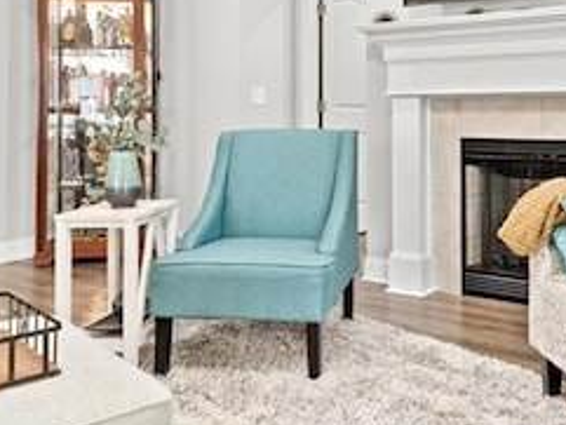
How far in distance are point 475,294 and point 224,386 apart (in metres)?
1.69

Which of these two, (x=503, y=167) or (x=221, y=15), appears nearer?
(x=503, y=167)

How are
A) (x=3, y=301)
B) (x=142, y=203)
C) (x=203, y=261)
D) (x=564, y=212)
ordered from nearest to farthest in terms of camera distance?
(x=564, y=212), (x=203, y=261), (x=142, y=203), (x=3, y=301)

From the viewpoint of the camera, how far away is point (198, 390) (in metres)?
2.61

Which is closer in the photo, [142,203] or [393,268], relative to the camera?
[142,203]

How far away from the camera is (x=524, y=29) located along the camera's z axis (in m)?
3.33

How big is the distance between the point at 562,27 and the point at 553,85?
0.28 m

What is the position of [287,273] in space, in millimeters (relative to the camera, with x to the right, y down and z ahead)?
(24, 206, 2627)

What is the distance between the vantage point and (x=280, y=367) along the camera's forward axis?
2.81 metres

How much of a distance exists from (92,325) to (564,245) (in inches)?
82.7

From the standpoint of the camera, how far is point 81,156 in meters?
5.10

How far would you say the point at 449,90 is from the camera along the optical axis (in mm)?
3667

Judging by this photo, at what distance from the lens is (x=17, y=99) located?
5107mm

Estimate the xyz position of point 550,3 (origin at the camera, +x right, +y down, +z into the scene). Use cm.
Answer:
(132, -103, 343)

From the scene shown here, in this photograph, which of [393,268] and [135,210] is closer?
[135,210]

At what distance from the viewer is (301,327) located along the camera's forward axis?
3278 mm

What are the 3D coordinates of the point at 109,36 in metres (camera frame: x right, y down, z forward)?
(-1.17, -1.21, 5.05)

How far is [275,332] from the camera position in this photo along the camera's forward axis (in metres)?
3.24

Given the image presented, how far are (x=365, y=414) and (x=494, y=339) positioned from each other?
0.96m

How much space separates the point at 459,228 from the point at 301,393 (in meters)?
1.66

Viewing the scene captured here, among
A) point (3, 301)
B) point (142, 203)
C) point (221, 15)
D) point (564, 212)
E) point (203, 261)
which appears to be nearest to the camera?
point (564, 212)

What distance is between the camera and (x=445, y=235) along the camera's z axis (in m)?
3.92

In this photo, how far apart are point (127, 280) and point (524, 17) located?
6.87 feet
